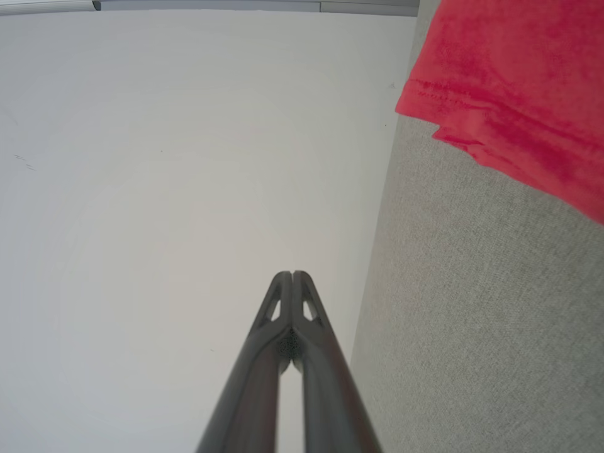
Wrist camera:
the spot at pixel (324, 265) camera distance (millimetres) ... 638
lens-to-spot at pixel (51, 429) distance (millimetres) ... 761
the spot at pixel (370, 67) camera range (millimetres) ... 516
